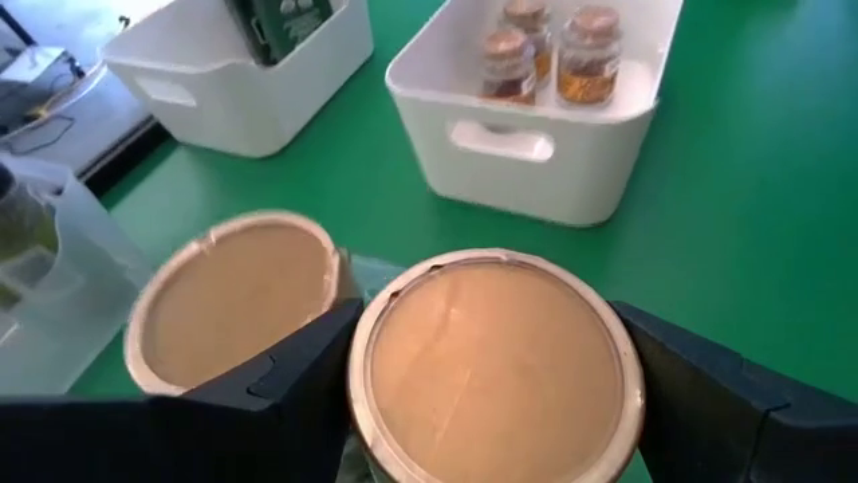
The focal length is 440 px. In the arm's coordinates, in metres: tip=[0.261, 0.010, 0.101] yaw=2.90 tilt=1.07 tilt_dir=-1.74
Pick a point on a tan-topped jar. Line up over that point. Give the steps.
Tan-topped jar: at (495, 365)
Going straight down, the gripper lands at: (472, 321)
Error right in the image ≈ 0.005 m
Error up in the image ≈ -0.019 m
Image right, in the arm's axes = (cos(yaw), sin(yaw)) = (cos(2.90), sin(2.90)) = (-0.971, 0.239)
Image up, in the arm's axes = (-sin(yaw), cos(yaw)) = (-0.239, -0.971)
Move = error right × image right + error up × image up = 0.005 × (-0.971, 0.239) + (-0.019) × (-0.239, -0.971) = (0.000, 0.020) m
New position = tip + move = (0.261, 0.010) + (0.000, 0.020) = (0.261, 0.030) m
Length of the move = √(0.000² + 0.020²) = 0.02000 m
Lined up before the move (within 0.02 m)? 0.02000 ≥ 0.02, so no
